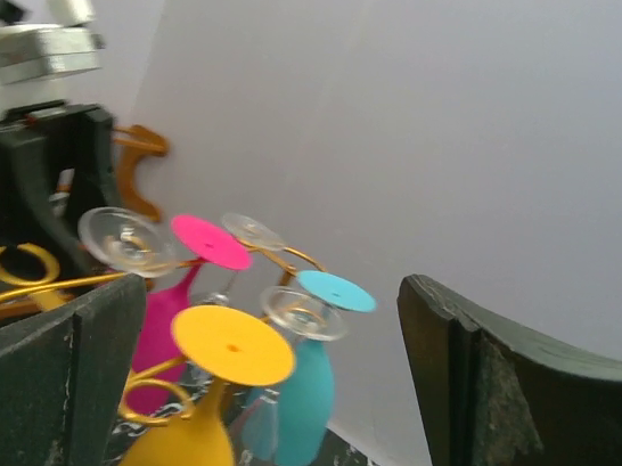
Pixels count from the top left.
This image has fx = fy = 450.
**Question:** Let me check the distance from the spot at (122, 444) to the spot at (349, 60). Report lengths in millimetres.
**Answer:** 651mm.

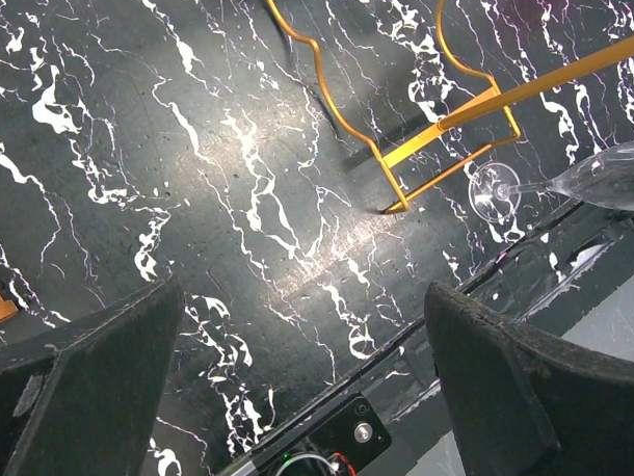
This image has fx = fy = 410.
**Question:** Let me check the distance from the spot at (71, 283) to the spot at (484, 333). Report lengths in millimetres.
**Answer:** 355mm.

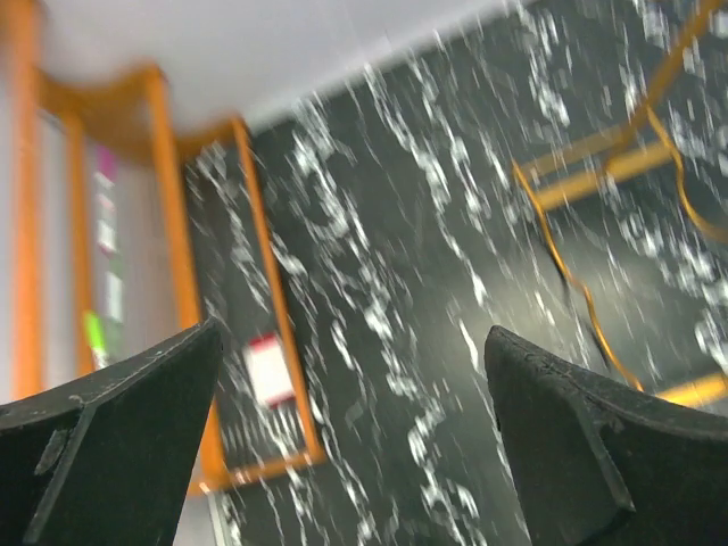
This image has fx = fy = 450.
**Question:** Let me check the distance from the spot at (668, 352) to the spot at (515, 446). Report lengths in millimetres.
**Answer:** 443mm.

